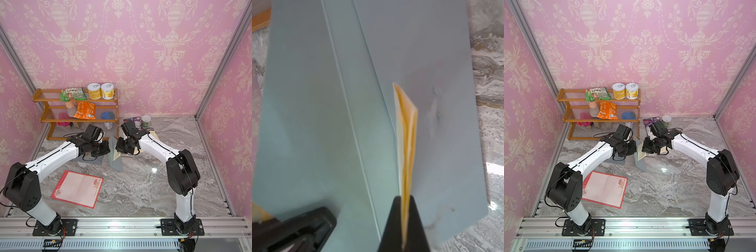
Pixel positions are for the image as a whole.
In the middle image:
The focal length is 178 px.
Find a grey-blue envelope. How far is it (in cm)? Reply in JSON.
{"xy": [366, 73], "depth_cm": 11.1}
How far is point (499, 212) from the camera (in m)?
0.185
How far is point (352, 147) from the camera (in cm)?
11.1
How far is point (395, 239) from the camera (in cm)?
6.7
